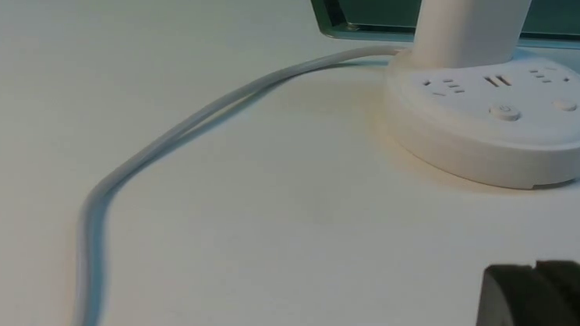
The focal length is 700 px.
Is the spot at column 35, row 12 or the spot at column 66, row 317 the nearer one?
The spot at column 66, row 317.
Quick one: the spot at column 100, row 65 nearer the lens than the spot at column 97, row 267? (yes/no)
No.
Would you say the spot at column 263, row 24 or the spot at column 167, row 100 is farther from the camera?
The spot at column 263, row 24.
How far does the spot at column 452, row 205 lie from the point of view of this shot? No need to be exact. Don't use digits.
Thirty-eight centimetres.
